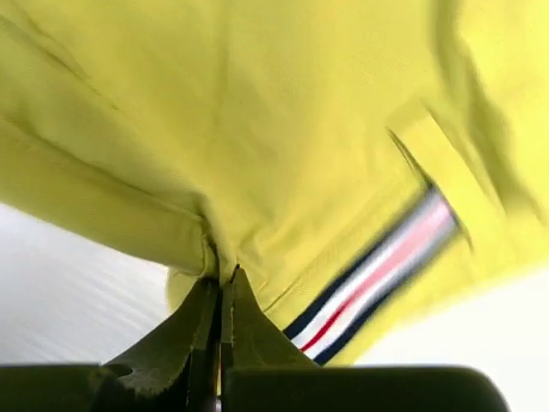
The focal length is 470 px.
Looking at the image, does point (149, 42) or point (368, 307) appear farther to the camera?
point (368, 307)

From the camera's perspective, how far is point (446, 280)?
0.588 feet

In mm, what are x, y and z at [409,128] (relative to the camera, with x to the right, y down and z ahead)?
(45, -26, 161)

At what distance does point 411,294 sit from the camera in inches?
7.07

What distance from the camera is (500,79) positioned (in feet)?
0.505

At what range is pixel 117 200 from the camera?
0.161m

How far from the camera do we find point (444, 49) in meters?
0.152

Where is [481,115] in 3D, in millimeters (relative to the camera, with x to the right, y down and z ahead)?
(67, -30, 159)

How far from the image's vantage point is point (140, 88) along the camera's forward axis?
5.98 inches

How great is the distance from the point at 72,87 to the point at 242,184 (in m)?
0.064

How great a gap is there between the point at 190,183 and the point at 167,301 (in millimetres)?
49

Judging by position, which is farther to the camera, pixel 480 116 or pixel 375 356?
pixel 375 356

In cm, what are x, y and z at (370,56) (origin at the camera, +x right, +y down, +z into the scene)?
(3.0, -4.7, 15.2)

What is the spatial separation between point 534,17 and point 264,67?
0.274 feet

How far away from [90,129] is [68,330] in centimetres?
8.1

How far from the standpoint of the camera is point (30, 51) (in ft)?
0.475

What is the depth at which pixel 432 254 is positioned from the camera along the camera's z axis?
17.5 centimetres

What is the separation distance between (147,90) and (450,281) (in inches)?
5.06

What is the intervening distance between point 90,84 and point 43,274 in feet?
0.240

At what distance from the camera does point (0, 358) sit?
18.2 cm
